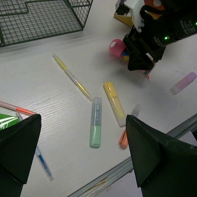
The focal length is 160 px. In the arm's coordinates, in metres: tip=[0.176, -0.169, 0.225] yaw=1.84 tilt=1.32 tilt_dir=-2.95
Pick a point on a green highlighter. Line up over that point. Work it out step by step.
Green highlighter: at (95, 127)
Where the gripper would land: (55, 148)
Error right in the picture ≈ 0.085 m
Error up in the picture ≈ 0.047 m
Picture right, in the arm's axes = (cos(yaw), sin(yaw)) = (cos(1.84), sin(1.84)) = (-0.266, 0.964)
Picture up, in the arm's axes = (-sin(yaw), cos(yaw)) = (-0.964, -0.266)
Move = error right * picture right + error up * picture up = 0.085 * (-0.266, 0.964) + 0.047 * (-0.964, -0.266) = (-0.068, 0.069) m
Goal = tip + move = (0.176, -0.169) + (-0.068, 0.069) = (0.108, -0.100) m
Distance to move = sqrt((-0.068)^2 + 0.069^2) = 0.097 m
Lined up before the move (within 0.02 m)? 0.097 >= 0.02, so no
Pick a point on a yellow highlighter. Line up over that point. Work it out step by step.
Yellow highlighter: at (113, 100)
Where the gripper would land: (55, 148)
Error right in the picture ≈ 0.129 m
Error up in the picture ≈ 0.119 m
Picture right, in the arm's axes = (cos(yaw), sin(yaw)) = (cos(1.84), sin(1.84)) = (-0.266, 0.964)
Picture up, in the arm's axes = (-sin(yaw), cos(yaw)) = (-0.964, -0.266)
Move = error right * picture right + error up * picture up = 0.129 * (-0.266, 0.964) + 0.119 * (-0.964, -0.266) = (-0.149, 0.093) m
Goal = tip + move = (0.176, -0.169) + (-0.149, 0.093) = (0.027, -0.076) m
Distance to move = sqrt((-0.149)^2 + 0.093^2) = 0.176 m
Lined up before the move (within 0.02 m)? 0.176 >= 0.02, so no
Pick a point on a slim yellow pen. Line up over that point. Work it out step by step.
Slim yellow pen: at (71, 76)
Where the gripper would land: (55, 148)
Error right in the picture ≈ 0.024 m
Error up in the picture ≈ 0.173 m
Picture right, in the arm's axes = (cos(yaw), sin(yaw)) = (cos(1.84), sin(1.84)) = (-0.266, 0.964)
Picture up, in the arm's axes = (-sin(yaw), cos(yaw)) = (-0.964, -0.266)
Move = error right * picture right + error up * picture up = 0.024 * (-0.266, 0.964) + 0.173 * (-0.964, -0.266) = (-0.173, -0.023) m
Goal = tip + move = (0.176, -0.169) + (-0.173, -0.023) = (0.003, -0.192) m
Distance to move = sqrt((-0.173)^2 + (-0.023)^2) = 0.175 m
Lined up before the move (within 0.02 m)? 0.175 >= 0.02, so no
